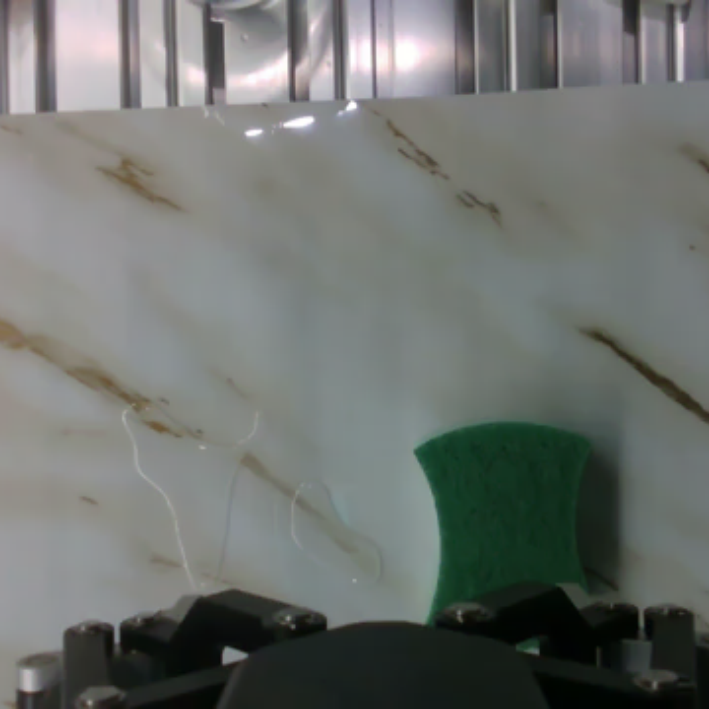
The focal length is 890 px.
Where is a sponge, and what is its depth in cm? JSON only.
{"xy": [501, 469], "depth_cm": 39.6}
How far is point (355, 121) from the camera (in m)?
0.42
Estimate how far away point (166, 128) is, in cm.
42.4
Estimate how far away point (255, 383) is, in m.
0.42
